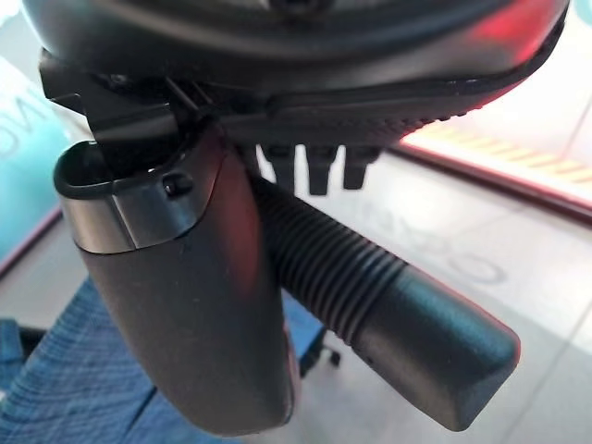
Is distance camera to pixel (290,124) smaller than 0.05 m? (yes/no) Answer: No.
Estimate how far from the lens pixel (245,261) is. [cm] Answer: The camera is 7.2 cm from pixel (245,261).
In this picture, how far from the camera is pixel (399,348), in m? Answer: Around 0.064 m.
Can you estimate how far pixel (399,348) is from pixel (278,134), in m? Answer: Estimated: 0.058 m.
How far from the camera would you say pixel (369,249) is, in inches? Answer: Its depth is about 2.9 in.
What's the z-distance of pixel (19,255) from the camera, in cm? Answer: Around 111.0 cm.
